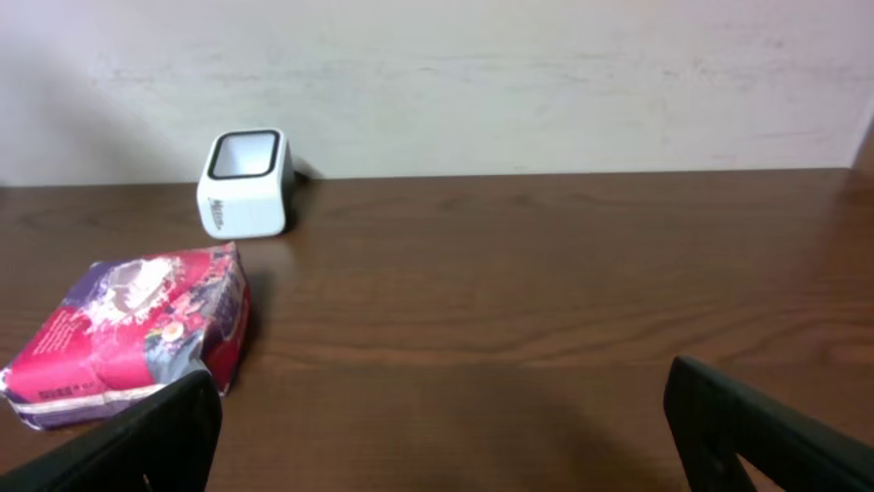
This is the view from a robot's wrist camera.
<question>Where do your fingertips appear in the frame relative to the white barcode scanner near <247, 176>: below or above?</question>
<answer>Below</answer>
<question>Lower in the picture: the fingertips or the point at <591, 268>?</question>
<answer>The fingertips</answer>
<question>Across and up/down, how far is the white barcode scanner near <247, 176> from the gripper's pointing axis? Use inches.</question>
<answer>Left by 7.8 inches; down by 2.3 inches</answer>
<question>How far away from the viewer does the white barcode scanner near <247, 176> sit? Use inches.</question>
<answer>18.4 inches</answer>
